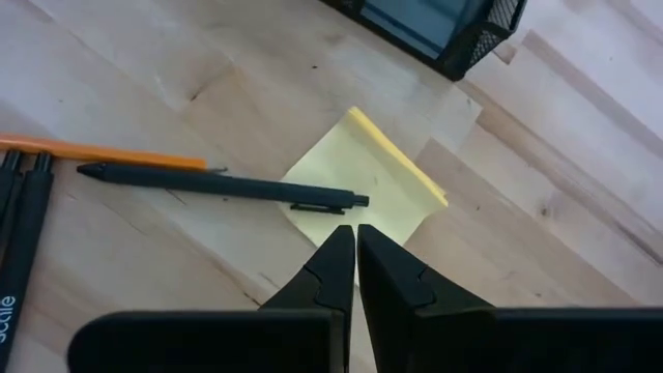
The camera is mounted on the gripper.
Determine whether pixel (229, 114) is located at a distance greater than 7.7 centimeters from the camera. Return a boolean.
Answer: true
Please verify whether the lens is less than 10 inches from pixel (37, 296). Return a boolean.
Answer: true
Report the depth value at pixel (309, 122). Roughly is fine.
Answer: Its depth is about 20 centimeters.
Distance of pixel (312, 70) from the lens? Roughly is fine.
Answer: Approximately 21 centimeters.
